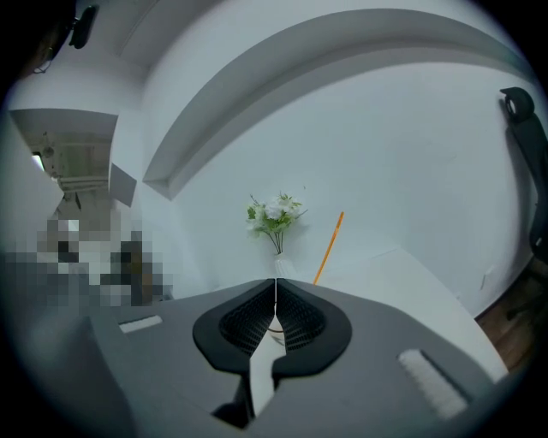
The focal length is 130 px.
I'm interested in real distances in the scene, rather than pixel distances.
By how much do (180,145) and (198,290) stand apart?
0.79 meters

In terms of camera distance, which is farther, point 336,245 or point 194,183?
point 194,183

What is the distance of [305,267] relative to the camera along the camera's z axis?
0.42 metres

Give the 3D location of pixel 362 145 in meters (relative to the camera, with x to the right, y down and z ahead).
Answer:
(0.249, -0.205, 0.299)

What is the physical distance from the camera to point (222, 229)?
1.766ft

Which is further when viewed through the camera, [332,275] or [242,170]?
[242,170]

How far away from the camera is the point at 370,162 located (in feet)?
0.99

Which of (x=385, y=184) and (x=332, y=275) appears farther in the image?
(x=332, y=275)

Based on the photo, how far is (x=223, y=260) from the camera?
56.7 cm

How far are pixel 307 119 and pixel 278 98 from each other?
5.64 inches

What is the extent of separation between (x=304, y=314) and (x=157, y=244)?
0.81 meters

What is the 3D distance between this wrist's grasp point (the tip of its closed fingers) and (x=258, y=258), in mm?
404

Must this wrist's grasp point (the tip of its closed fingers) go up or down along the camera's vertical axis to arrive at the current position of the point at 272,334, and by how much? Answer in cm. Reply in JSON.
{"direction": "down", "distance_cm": 21.2}

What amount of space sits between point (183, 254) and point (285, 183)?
2.296ft

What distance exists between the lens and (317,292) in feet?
0.24

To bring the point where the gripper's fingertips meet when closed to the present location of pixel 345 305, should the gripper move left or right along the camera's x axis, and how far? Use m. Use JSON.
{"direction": "right", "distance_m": 0.045}

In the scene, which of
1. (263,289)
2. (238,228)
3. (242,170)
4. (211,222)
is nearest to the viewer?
(263,289)

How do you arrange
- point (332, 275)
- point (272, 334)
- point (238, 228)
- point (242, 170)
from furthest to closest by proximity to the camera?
point (238, 228)
point (242, 170)
point (332, 275)
point (272, 334)

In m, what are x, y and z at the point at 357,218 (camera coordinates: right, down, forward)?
(0.239, 0.005, 0.339)

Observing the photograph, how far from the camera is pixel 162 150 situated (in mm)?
454

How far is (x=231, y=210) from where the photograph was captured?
50.2cm

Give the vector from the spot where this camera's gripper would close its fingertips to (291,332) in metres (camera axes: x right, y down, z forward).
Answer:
(0.018, 0.027, -0.035)

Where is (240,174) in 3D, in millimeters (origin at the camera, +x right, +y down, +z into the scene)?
(-131, -157, 462)

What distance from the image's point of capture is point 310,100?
32.6cm

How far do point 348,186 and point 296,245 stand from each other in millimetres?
242

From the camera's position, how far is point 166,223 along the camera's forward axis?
622 mm

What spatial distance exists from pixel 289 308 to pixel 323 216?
33.5 centimetres
